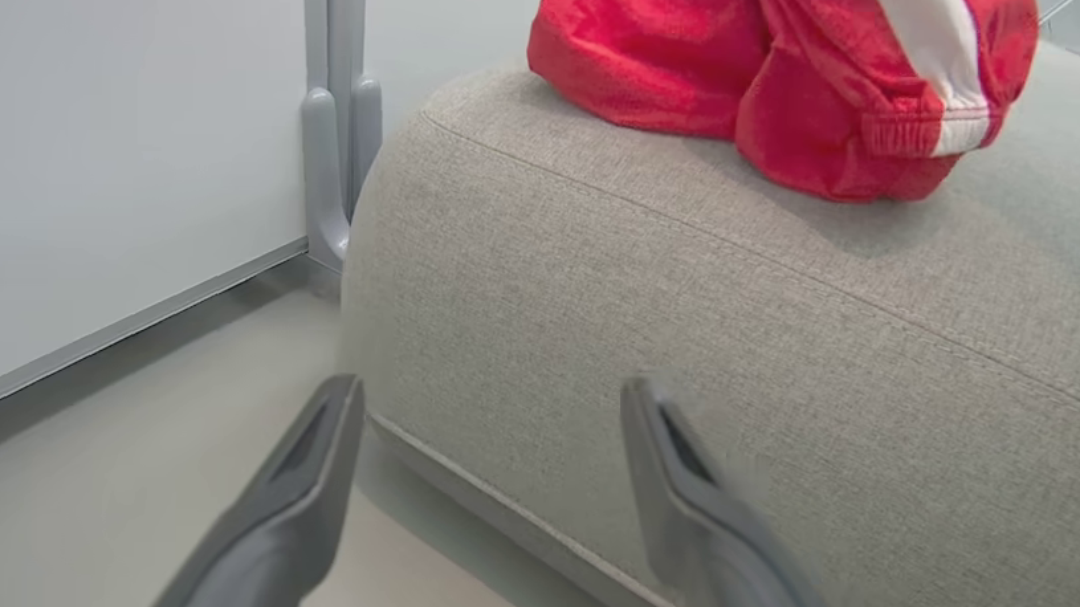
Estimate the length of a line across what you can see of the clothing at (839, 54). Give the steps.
Real size: about 23.1 cm
Edges: (528, 54), (1034, 54)
Size in pixels = 1034 - 528 = 506 px
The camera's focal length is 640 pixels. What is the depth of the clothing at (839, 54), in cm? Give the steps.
Distance from the camera = focal length * real size / size in pixels = 640 * 23.1 / 506 = 29.2 cm
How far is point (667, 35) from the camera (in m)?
0.331
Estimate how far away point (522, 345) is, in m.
0.356
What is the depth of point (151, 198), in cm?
53.9
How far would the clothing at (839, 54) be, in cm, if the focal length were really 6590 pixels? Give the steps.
Distance from the camera = focal length * real size / size in pixels = 6590 * 23.1 / 506 = 300.8 cm
